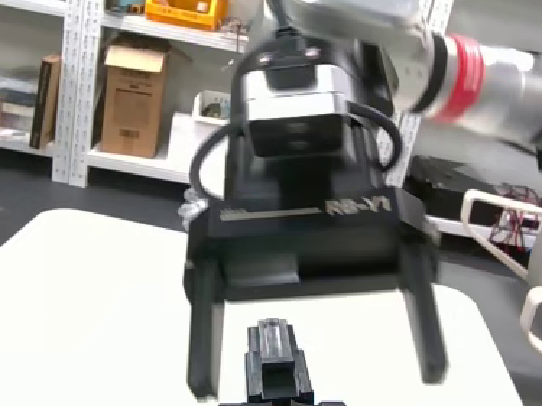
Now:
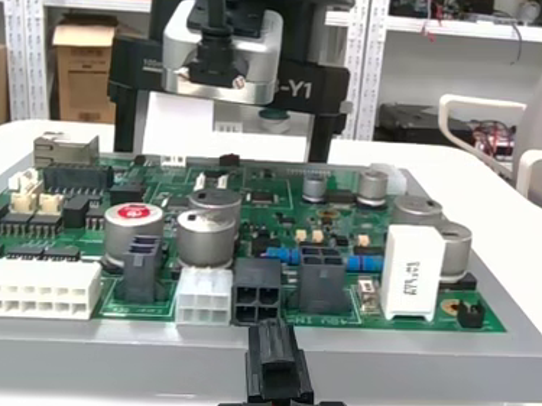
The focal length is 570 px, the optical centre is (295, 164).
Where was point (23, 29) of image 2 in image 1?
[79, 45]
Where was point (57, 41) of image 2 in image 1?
[109, 61]
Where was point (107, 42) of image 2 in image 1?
[156, 68]
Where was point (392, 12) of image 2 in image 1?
hidden
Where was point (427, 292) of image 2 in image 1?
out of view
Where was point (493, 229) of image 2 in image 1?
out of view
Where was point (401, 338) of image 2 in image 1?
out of view
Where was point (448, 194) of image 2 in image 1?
hidden
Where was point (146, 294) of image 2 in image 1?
out of view
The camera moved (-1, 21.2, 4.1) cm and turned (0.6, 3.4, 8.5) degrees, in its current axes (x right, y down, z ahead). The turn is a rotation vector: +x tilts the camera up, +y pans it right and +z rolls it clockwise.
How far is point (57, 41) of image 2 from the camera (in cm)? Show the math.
Same point in image 1: (109, 61)
Lens distortion: small
Corrected for the turn = (109, 61) rotated by (-0.6, -3.4, -8.5) degrees = (58, 97)
Parallax in y = 97 - 41 = 56 px
Pixels from centre = 97 - 164 = -67 px
Depth = (focal length · move down - pixels from centre · move ahead) / parallax = (570 · 21.2 - (-67) · 4.1) / 56 = (12084 - (-274.7)) / 56 = 12358.7 / 56 = 220.7 cm
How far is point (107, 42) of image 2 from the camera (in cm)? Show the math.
Same point in image 1: (156, 68)
Lens distortion: small
Corrected for the turn = (156, 68) rotated by (-0.6, -3.4, -8.5) degrees = (107, 97)
Parallax in y = 97 - 42 = 55 px
Pixels from centre = 97 - 164 = -67 px
Depth = (focal length · move down - pixels from centre · move ahead) / parallax = (570 · 21.2 - (-67) · 4.1) / 55 = (12084 - (-274.7)) / 55 = 12358.7 / 55 = 224.7 cm
